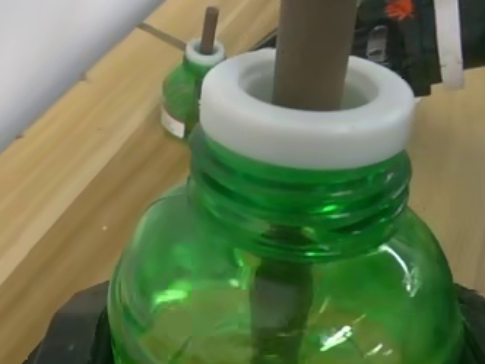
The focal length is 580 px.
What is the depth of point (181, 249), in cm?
6.7
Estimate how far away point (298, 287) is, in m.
0.063
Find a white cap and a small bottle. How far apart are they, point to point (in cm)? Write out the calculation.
White cap: at (363, 133), depth: about 5.8 cm
Small bottle: at (203, 51), depth: about 30.7 cm
Gap across the image: about 9.2 cm
Depth gap = 30.7 - 5.8 = 24.9 cm
Distance = sqrt(gap across the image^2 + depth gap^2) = sqrt(9.2^2 + 24.9^2) = 26.5 cm
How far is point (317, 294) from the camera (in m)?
0.063
